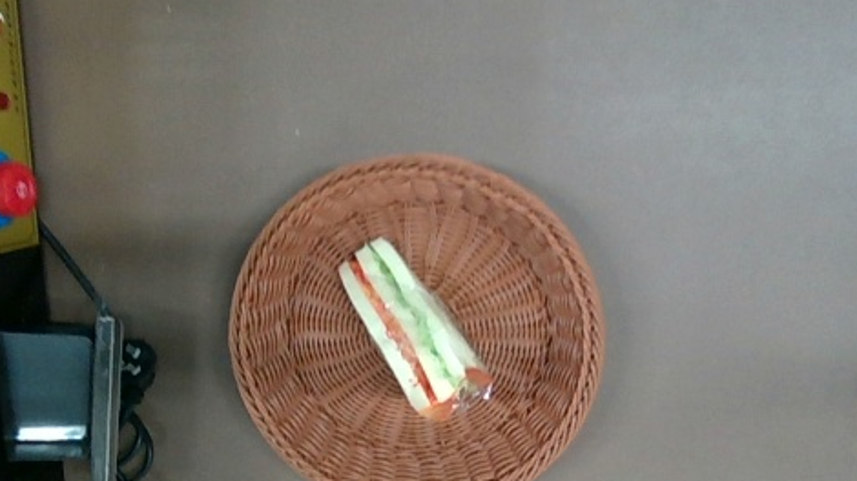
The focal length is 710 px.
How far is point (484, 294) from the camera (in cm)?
57.9
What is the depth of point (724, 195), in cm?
56.5
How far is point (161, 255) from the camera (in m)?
0.608
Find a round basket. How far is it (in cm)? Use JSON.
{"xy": [507, 268], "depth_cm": 57.4}
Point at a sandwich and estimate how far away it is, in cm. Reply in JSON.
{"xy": [434, 363], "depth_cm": 49.2}
